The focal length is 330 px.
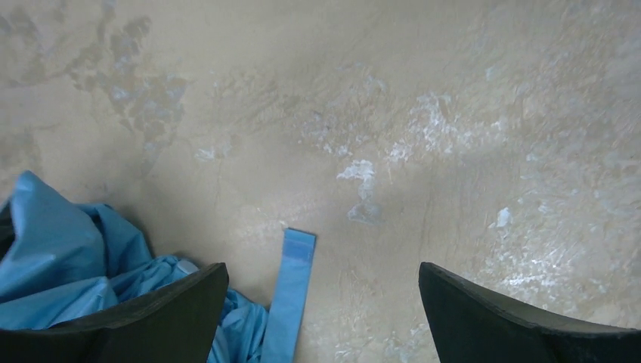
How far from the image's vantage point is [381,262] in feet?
0.96

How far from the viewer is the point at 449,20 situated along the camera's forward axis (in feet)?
0.89

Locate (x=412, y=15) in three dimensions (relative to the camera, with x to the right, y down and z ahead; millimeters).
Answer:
(74, -146, 280)

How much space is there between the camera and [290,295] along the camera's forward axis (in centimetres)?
31.5

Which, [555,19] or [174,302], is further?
[555,19]

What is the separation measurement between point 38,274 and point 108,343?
0.819ft

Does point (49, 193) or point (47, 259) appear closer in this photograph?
point (47, 259)

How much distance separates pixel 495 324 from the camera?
0.08 meters

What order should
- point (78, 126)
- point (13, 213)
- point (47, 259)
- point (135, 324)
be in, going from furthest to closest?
point (78, 126), point (13, 213), point (47, 259), point (135, 324)

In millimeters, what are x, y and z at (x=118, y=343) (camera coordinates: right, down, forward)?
(-45, 34, 71)

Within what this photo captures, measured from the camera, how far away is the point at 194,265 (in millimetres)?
327

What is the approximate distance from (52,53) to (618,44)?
0.57 m

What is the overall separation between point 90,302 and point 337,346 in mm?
212

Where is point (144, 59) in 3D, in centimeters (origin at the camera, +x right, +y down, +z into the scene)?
(-19.9, -13.8, 35.6)

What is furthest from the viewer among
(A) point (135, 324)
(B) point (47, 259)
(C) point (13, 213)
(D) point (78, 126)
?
(D) point (78, 126)

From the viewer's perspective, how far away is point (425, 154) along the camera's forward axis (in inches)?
11.05

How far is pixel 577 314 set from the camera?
0.833 feet

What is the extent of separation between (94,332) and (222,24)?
13.04 inches

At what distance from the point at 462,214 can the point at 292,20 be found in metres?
0.23

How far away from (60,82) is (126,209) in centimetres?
17.8

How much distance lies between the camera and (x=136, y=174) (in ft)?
1.19

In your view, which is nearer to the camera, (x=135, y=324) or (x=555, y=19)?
(x=135, y=324)

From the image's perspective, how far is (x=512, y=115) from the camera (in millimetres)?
262
